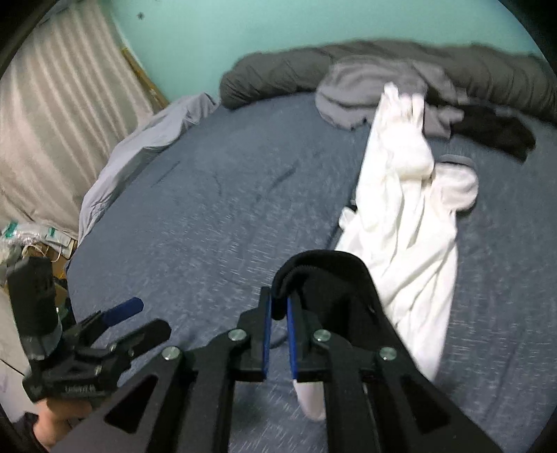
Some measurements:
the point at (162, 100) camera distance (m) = 1.355
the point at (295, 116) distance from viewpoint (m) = 0.616
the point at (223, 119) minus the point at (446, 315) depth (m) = 0.729
